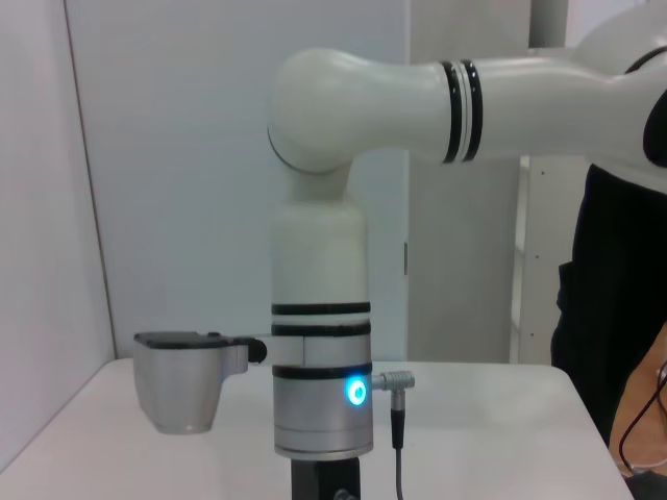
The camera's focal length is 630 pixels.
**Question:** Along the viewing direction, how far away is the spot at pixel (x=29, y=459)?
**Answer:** 26 inches.

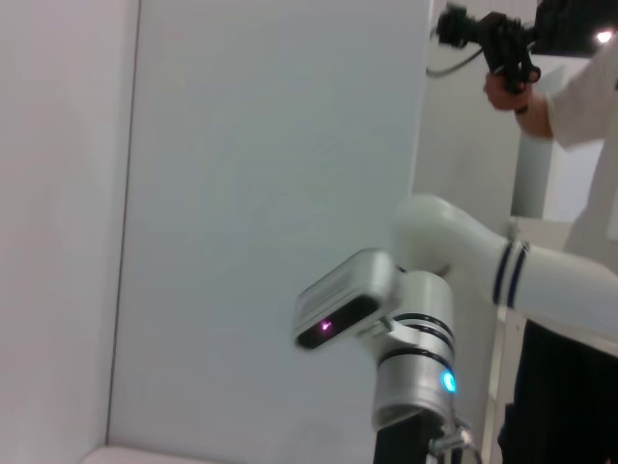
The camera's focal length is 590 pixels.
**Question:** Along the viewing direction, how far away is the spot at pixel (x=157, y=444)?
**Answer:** 33 inches.

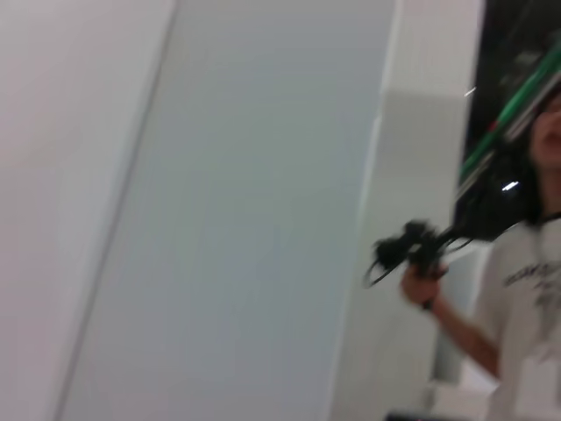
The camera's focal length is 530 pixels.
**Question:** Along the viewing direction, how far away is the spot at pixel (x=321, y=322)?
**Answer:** 32 inches.

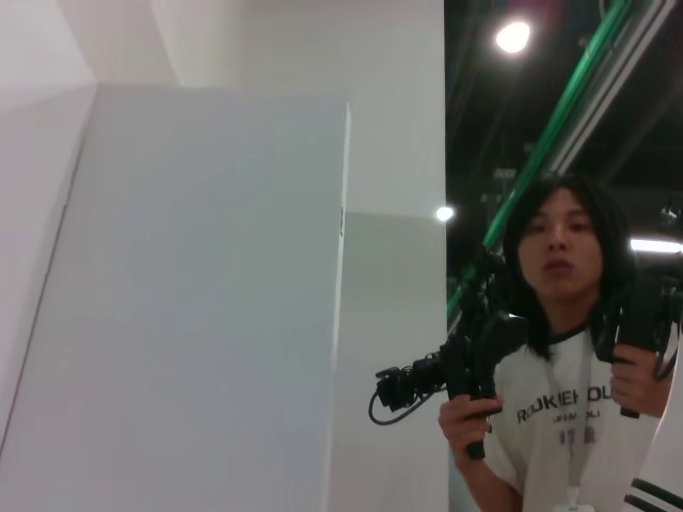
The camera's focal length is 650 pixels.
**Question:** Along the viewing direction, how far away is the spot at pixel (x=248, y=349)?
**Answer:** 33 inches.

